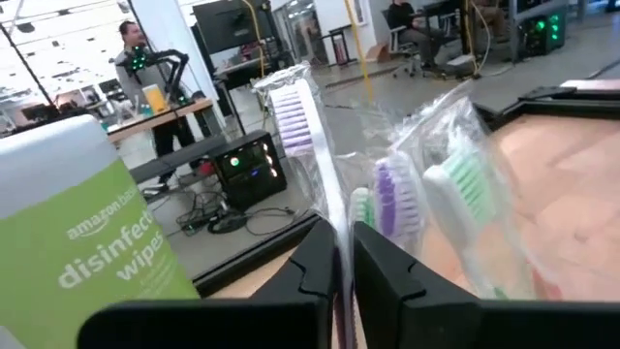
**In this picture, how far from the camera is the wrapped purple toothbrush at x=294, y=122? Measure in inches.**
4.7 inches or so.

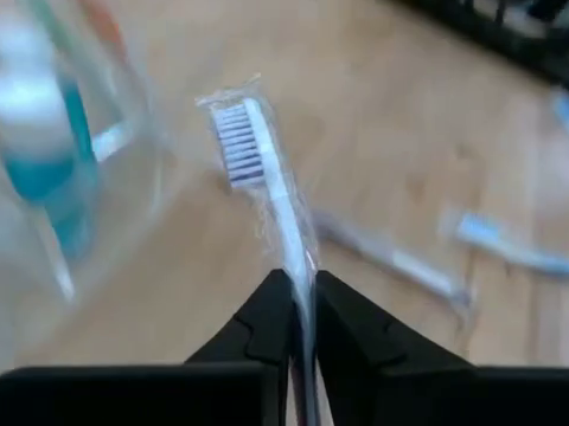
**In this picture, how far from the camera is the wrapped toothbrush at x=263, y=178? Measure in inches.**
4.5 inches or so.

